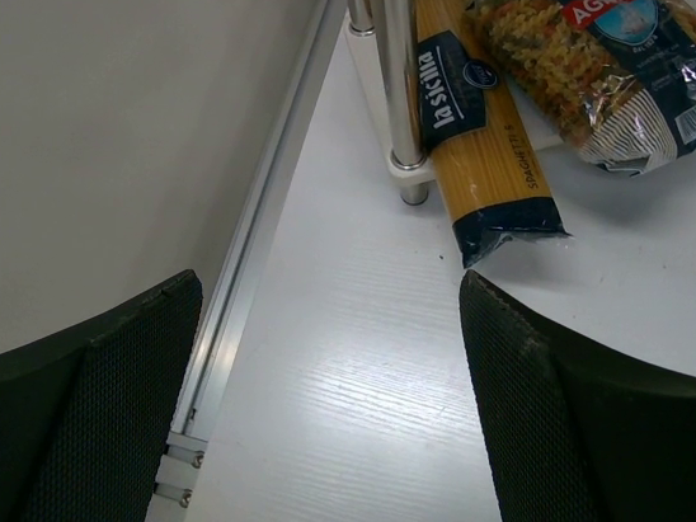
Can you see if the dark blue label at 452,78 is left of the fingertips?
no
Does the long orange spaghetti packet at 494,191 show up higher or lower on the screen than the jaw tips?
The long orange spaghetti packet at 494,191 is higher in the image.
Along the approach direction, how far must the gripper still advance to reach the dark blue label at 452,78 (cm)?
The dark blue label at 452,78 is 25.9 cm ahead.
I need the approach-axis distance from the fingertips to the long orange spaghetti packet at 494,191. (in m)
I'd say 0.160 m.
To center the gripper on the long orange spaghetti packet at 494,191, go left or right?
From what I can see, right.
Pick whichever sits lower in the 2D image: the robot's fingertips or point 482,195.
In the 2D image, the robot's fingertips appear lower than point 482,195.
